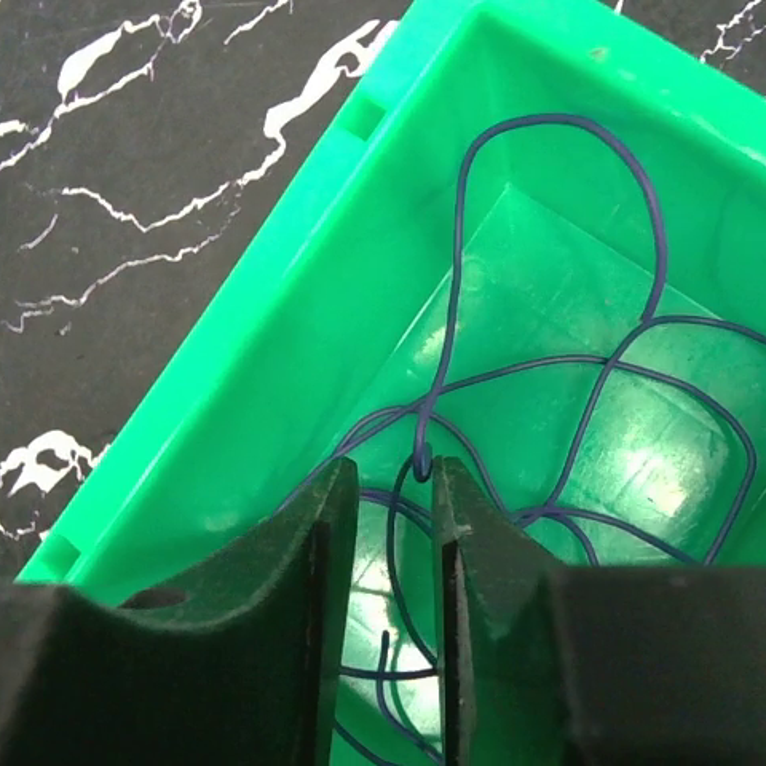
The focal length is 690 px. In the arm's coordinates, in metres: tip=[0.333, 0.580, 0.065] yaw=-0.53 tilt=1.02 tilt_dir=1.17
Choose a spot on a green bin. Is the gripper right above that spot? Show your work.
Green bin: at (278, 272)
Where the gripper would land: (420, 474)
Gap right in the image ≈ -0.010 m
Gap up in the image ≈ 0.033 m
Image right, in the arm's axes = (cos(yaw), sin(yaw)) = (cos(-0.53), sin(-0.53)) = (0.863, -0.506)
Image up, in the arm's axes = (-sin(yaw), cos(yaw)) = (0.506, 0.863)
Move = gap right × image right + gap up × image up = -0.010 × (0.863, -0.506) + 0.033 × (0.506, 0.863) = (0.008, 0.034) m
Target = tip + move = (0.333, 0.580) + (0.008, 0.034) = (0.341, 0.614) m
Length of the move = √(0.008² + 0.034²) = 0.035 m
Lined up (within 0.02 m)? 0.035 ≥ 0.02, so no
